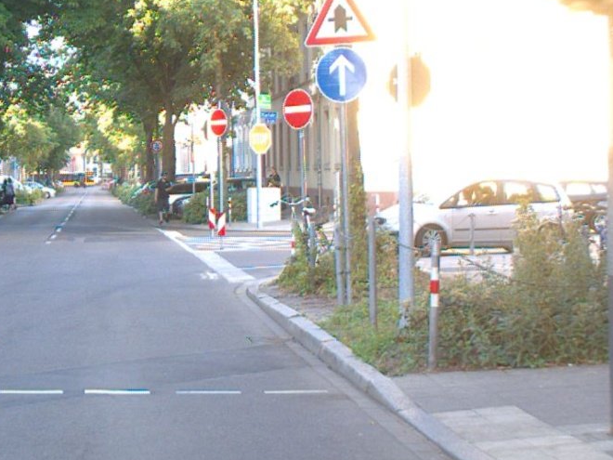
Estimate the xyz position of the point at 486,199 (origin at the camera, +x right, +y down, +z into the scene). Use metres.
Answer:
(3.68, -0.61, 31.80)

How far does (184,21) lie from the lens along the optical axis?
4808 cm

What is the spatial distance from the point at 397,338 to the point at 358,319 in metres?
1.95

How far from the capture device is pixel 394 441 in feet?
30.1

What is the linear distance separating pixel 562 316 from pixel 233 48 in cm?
3994

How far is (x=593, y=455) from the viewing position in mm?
8551

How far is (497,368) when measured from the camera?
39.0 feet

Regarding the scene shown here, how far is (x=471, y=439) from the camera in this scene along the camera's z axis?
30.1ft

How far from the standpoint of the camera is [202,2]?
4704 centimetres

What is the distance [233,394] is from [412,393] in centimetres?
132

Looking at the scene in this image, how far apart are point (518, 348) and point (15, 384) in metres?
4.01

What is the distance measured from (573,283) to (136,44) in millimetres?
47249

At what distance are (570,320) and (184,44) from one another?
1733 inches

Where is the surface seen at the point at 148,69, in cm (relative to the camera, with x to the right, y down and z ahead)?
(-698, -676, 6574)

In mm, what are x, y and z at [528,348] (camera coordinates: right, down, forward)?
(1780, 909, 12463)

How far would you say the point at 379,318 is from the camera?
14.6 m

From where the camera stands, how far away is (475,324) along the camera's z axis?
42.0 feet

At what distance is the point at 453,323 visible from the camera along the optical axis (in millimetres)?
12486
